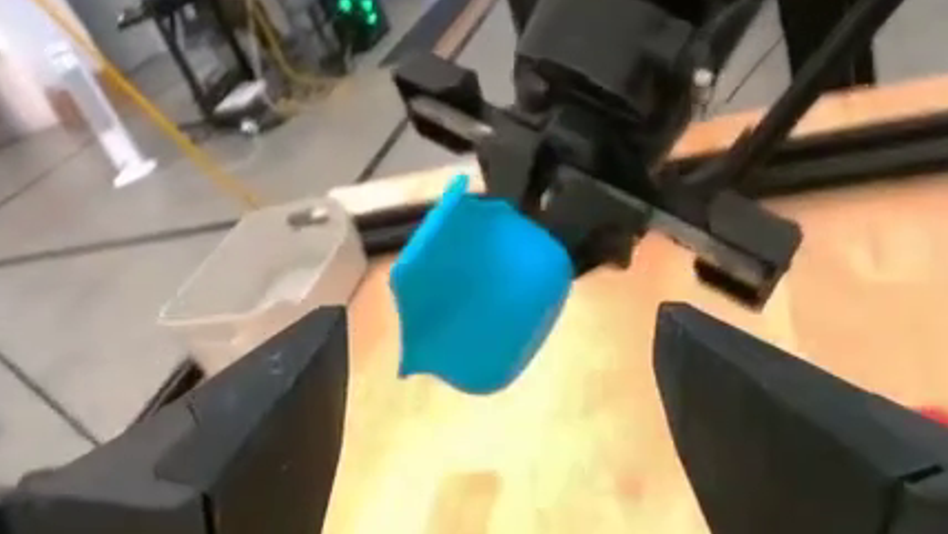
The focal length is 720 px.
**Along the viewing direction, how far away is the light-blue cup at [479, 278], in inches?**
8.8 inches, roughly.

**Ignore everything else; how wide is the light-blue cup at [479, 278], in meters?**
I'd say 0.053 meters.

